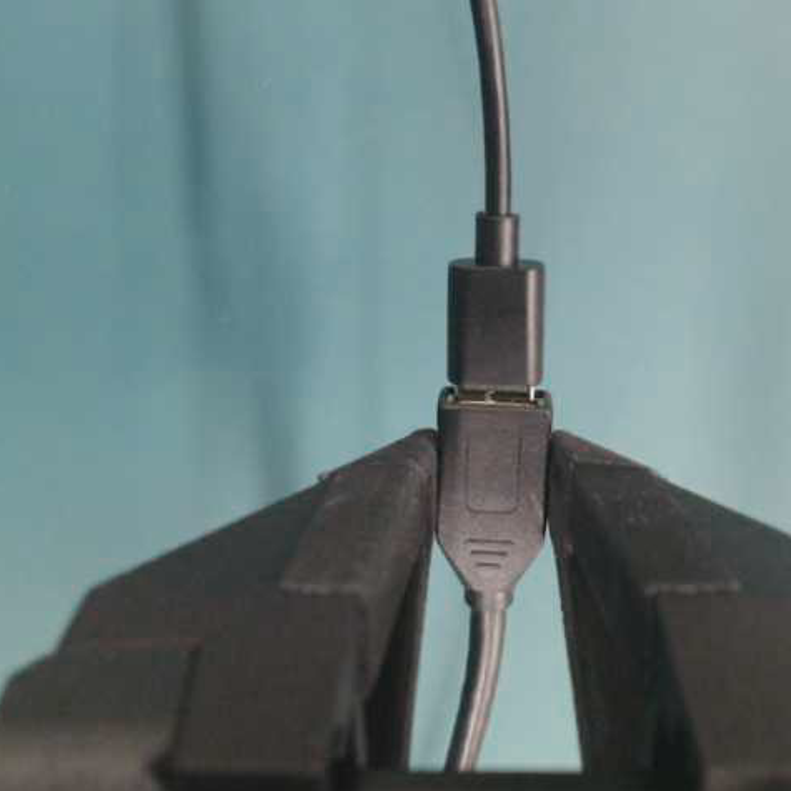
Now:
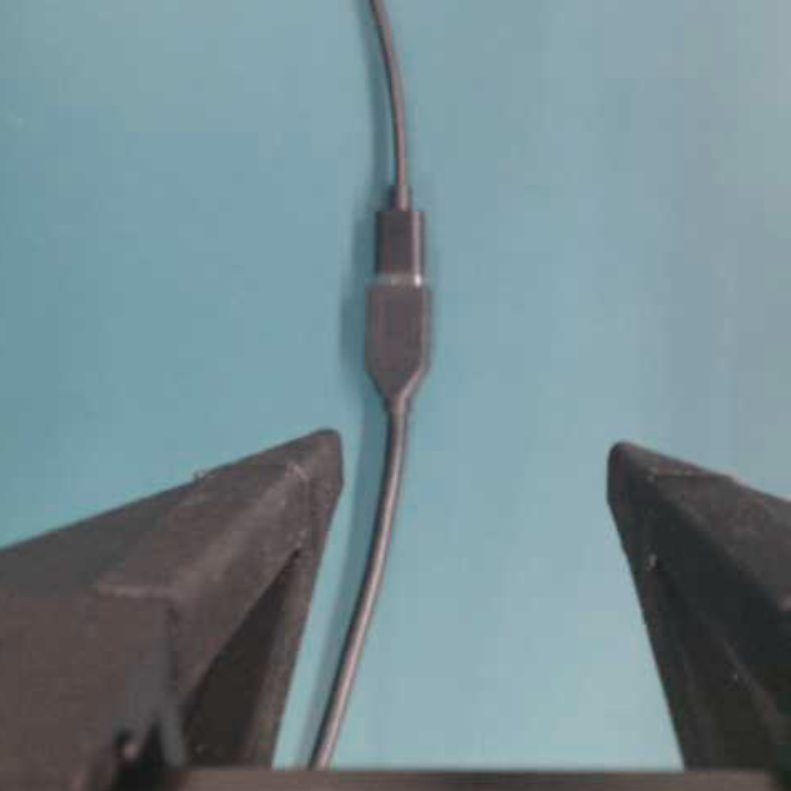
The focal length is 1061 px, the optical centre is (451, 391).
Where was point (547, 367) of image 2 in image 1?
[677, 452]
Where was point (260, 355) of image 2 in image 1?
[294, 465]
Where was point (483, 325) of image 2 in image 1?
[598, 404]
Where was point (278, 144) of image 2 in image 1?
[313, 160]
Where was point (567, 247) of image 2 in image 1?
[713, 292]
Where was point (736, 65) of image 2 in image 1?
out of view
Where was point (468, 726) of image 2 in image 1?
out of view
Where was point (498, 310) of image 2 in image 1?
[619, 382]
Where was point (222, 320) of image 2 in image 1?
[237, 420]
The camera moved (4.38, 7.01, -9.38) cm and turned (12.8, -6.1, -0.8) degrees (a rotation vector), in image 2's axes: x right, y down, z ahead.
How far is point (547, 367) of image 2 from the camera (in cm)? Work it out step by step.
Same point in image 1: (677, 452)
Lens distortion: small
Without the rotation = (677, 452) rotated by (-12.8, 6.1, 0.8) degrees = (808, 707)
Disparity in y = 707 - 367 = 340 px
Pixels from centre = 707 - 391 = 316 px
Depth = (focal length · move down - pixels from centre · move ahead) / disparity = (1061 · 7.01 - 316 · (-9.38)) / 340 = (7437.61 - (-2964.08)) / 340 = 10401.69 / 340 = 30.6 cm
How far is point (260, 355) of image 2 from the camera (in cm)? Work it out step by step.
Same point in image 1: (294, 465)
Lens distortion: small
Without the rotation = (294, 465) rotated by (-12.8, 6.1, 0.8) degrees = (402, 708)
Disparity in y = 708 - 355 = 353 px
Pixels from centre = 708 - 391 = 317 px
Depth = (focal length · move down - pixels from centre · move ahead) / disparity = (1061 · 7.01 - 317 · (-9.38)) / 353 = (7437.61 - (-2973.46)) / 353 = 10411.07 / 353 = 29.5 cm
